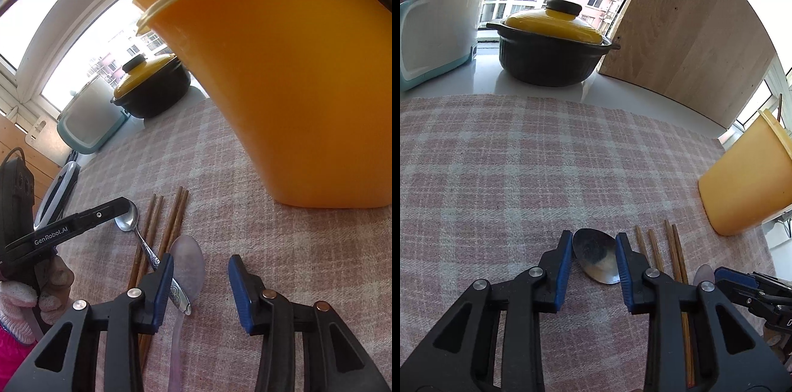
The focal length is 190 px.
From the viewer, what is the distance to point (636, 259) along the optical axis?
91 mm

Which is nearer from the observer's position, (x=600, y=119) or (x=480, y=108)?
(x=480, y=108)

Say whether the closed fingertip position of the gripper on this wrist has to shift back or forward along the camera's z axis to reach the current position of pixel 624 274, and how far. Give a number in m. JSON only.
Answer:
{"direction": "back", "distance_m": 0.047}

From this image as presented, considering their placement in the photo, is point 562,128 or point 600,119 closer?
point 562,128

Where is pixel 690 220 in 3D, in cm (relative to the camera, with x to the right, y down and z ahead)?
(10.6, 2.7, 18.8)

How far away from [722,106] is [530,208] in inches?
24.07

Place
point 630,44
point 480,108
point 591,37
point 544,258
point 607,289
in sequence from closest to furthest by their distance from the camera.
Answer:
1. point 544,258
2. point 607,289
3. point 480,108
4. point 591,37
5. point 630,44

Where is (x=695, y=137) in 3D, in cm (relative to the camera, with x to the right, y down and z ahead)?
(19.7, -11.3, 31.5)

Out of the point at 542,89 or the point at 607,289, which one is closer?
the point at 607,289

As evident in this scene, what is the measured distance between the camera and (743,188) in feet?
0.508

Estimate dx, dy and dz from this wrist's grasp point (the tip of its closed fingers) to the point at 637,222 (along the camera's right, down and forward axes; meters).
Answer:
(0.038, -0.008, 0.026)

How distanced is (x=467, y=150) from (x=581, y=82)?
0.213 metres

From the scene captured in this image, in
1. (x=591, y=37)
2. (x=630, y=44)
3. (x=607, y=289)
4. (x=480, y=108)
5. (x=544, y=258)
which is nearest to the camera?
(x=544, y=258)

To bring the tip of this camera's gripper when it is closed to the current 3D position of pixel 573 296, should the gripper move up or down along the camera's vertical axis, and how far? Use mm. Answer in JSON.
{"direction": "down", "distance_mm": 36}

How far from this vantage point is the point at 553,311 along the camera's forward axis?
0.065 metres

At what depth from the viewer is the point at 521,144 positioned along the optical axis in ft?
0.492

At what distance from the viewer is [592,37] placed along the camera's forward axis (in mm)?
174

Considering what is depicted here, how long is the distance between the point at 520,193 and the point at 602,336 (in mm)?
118

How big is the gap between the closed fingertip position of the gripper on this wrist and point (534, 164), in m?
0.075

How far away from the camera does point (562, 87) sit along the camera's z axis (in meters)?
0.226

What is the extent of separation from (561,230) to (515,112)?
0.425 ft

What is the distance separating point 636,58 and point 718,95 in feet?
0.983

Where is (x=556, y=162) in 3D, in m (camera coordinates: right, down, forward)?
(-0.034, -0.029, 0.156)

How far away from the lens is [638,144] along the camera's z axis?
0.215 meters

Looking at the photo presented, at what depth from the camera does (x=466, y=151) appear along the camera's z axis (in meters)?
0.124

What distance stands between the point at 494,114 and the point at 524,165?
0.075m

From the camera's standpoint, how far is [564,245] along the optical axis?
0.099m
